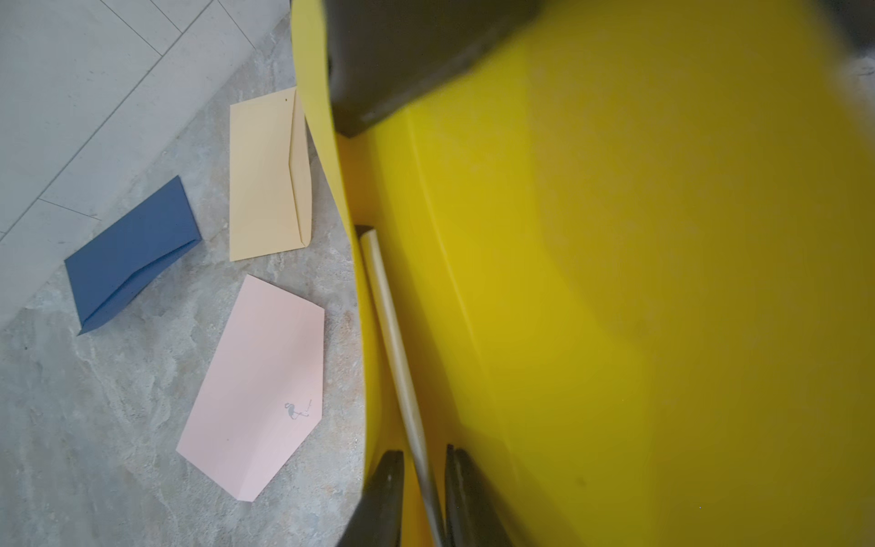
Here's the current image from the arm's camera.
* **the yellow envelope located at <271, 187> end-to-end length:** 21.0 centimeters
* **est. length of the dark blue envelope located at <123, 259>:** 20.5 centimeters
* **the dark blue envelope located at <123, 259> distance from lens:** 41.6 centimeters
